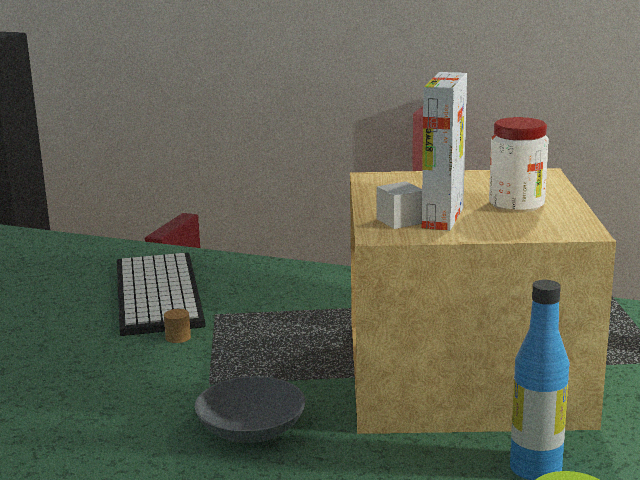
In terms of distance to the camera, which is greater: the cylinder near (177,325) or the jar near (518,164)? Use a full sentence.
When the cylinder near (177,325) and the jar near (518,164) are compared by camera distance, the farther is the cylinder.
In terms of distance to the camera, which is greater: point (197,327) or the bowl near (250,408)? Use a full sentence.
When point (197,327) and the bowl near (250,408) are compared by camera distance, the farther is point (197,327).
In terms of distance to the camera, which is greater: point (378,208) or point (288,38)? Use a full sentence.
When point (378,208) and point (288,38) are compared by camera distance, the farther is point (288,38).
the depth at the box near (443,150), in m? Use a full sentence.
The camera is separated from the box near (443,150) by 1.2 m.
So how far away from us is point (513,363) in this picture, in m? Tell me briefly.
The range from the camera to point (513,363) is 1.2 m.
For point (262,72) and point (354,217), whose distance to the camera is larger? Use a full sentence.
Ranking point (262,72) and point (354,217) by depth, the farther comes out as point (262,72).
